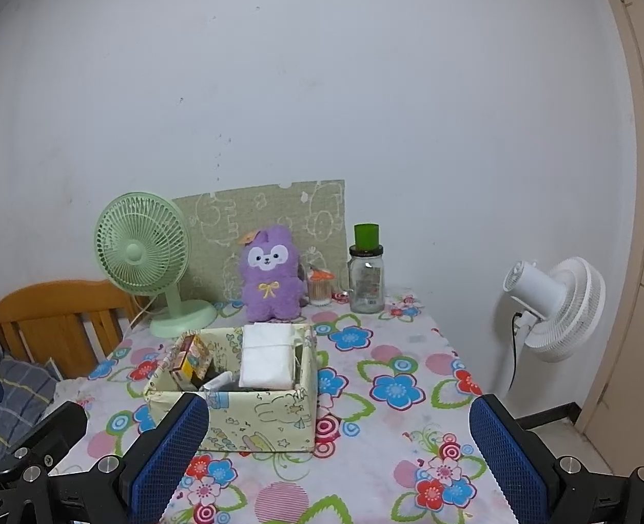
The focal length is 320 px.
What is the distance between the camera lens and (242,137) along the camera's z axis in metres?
0.702

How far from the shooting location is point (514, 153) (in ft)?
2.344

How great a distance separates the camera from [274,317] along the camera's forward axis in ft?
2.236

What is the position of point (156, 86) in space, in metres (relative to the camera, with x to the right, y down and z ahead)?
(-0.426, -0.469, 0.644)

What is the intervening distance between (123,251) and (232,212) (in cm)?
29.5

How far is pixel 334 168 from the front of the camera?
730 mm

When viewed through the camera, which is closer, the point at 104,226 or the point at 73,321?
the point at 104,226

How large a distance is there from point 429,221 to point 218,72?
0.651 meters

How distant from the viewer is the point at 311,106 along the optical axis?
68.6 centimetres

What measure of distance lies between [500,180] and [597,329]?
766mm

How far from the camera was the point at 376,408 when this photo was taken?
0.386m

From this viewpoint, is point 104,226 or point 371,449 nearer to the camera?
point 371,449

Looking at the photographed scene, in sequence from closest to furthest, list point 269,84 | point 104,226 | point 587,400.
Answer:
point 104,226
point 269,84
point 587,400

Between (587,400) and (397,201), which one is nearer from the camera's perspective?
(397,201)

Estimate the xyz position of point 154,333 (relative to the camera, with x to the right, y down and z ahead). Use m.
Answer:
(-0.390, 0.152, 0.645)

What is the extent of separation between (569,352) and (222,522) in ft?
2.541

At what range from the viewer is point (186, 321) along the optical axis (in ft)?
2.166

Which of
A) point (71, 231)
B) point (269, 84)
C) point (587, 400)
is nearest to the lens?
point (269, 84)

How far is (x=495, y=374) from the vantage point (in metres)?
0.900

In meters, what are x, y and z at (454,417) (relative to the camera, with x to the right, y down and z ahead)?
(0.173, 0.199, 0.350)

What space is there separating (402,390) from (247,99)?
2.290 ft

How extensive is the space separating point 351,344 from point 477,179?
543mm

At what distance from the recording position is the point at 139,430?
1.170ft
